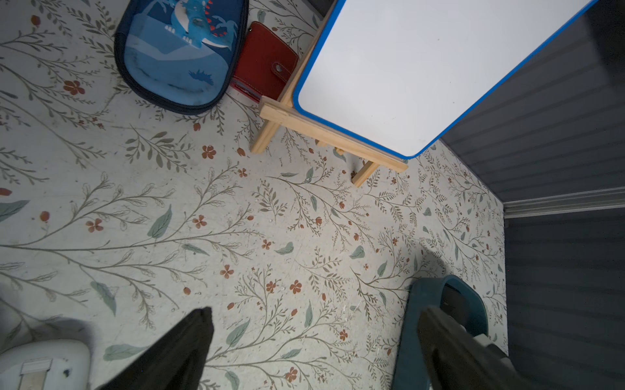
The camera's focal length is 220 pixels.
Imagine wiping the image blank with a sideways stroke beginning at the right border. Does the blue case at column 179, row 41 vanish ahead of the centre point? no
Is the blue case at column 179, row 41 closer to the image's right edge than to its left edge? no
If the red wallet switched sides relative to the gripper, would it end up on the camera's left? no
